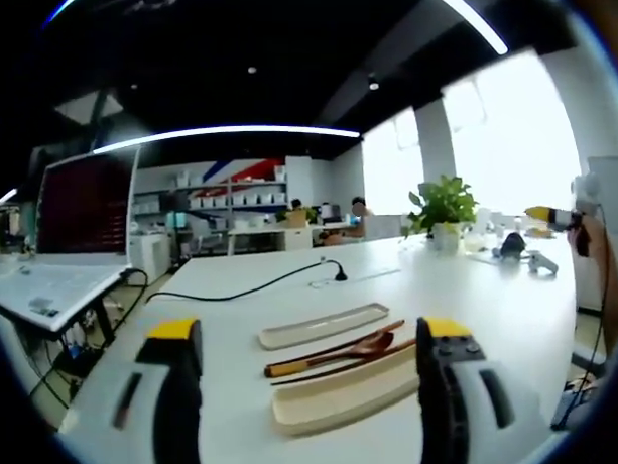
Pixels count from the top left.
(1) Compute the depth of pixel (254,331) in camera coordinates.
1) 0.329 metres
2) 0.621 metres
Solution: 1
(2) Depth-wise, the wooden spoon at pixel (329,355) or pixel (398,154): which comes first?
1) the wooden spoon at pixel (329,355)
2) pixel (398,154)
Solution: 1
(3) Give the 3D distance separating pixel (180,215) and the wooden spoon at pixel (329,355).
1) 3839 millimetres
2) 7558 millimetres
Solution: 1
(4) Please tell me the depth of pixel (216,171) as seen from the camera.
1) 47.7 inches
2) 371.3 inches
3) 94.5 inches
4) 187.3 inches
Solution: 4
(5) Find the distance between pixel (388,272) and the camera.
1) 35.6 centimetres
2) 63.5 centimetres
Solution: 2
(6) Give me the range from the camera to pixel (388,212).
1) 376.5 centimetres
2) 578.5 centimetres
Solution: 1
